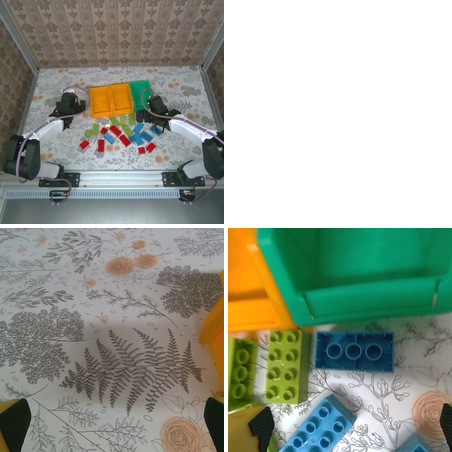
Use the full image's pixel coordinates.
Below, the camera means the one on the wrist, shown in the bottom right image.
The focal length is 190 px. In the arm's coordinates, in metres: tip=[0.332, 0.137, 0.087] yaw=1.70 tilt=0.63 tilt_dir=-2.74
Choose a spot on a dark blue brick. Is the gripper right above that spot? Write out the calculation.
Dark blue brick: pixel (354, 351)
Where the gripper would land: (372, 396)
Error right in the image ≈ -0.011 m
Error up in the image ≈ 0.038 m
Image right, in the arm's axes = (cos(yaw), sin(yaw)) = (cos(1.70), sin(1.70)) = (-0.129, 0.992)
Image up, in the arm's axes = (-sin(yaw), cos(yaw)) = (-0.992, -0.129)
Move = error right × image right + error up × image up = -0.011 × (-0.129, 0.992) + 0.038 × (-0.992, -0.129) = (-0.036, -0.016) m
New position = tip + move = (0.332, 0.137) + (-0.036, -0.016) = (0.296, 0.121) m
Length of the move = √((-0.036)² + (-0.016)²) = 0.039 m
Lined up (within 0.02 m)? 0.039 ≥ 0.02, so no
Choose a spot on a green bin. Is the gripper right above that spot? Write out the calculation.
Green bin: pixel (367, 299)
Where the gripper would land: (372, 396)
Error right in the image ≈ 0.003 m
Error up in the image ≈ 0.073 m
Image right, in the arm's axes = (cos(yaw), sin(yaw)) = (cos(1.70), sin(1.70)) = (-0.129, 0.992)
Image up, in the arm's axes = (-sin(yaw), cos(yaw)) = (-0.992, -0.129)
Move = error right × image right + error up × image up = 0.003 × (-0.129, 0.992) + 0.073 × (-0.992, -0.129) = (-0.073, -0.006) m
New position = tip + move = (0.332, 0.137) + (-0.073, -0.006) = (0.259, 0.131) m
Length of the move = √((-0.073)² + (-0.006)²) = 0.073 m
Lined up (within 0.02 m)? 0.073 ≥ 0.02, so no
